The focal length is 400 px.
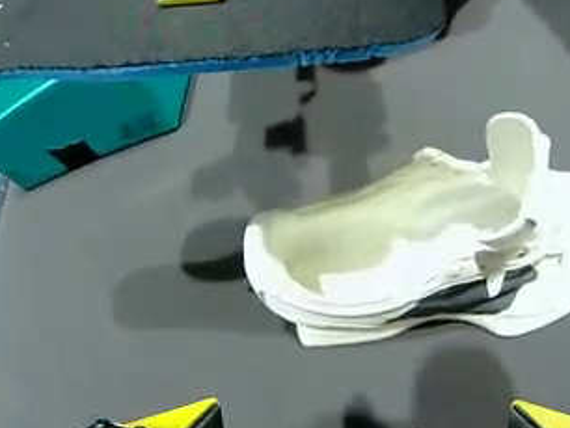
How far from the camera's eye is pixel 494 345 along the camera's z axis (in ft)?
0.81

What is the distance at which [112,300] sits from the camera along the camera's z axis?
0.38 metres

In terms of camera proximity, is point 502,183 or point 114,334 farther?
point 114,334

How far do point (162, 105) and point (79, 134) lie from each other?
0.394ft

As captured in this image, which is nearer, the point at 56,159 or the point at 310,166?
the point at 310,166

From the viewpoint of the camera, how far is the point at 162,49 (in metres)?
0.10

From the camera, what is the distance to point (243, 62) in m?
0.10

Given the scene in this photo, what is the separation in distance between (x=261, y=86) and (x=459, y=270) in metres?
0.34

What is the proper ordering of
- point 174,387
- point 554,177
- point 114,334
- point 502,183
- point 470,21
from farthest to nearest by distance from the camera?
point 470,21, point 114,334, point 174,387, point 554,177, point 502,183

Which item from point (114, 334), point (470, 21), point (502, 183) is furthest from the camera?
point (470, 21)

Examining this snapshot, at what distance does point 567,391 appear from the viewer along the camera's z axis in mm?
213

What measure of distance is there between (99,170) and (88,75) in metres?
0.41

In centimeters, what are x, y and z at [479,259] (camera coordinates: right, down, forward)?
(9.7, 2.2, 18.0)

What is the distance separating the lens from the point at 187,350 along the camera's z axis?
12.77 inches

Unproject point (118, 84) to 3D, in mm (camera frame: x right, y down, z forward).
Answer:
(-183, -138, 379)

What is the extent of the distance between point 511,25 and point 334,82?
23.9 centimetres

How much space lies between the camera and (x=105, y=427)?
0.07 meters

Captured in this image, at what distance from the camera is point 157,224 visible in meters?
0.40

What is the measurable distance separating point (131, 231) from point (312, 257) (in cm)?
24.9

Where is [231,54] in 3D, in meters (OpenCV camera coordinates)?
(-0.017, -0.044, 0.104)

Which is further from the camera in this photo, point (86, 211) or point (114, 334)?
point (86, 211)

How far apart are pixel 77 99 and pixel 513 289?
45.1 centimetres

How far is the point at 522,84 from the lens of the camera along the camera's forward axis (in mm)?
347
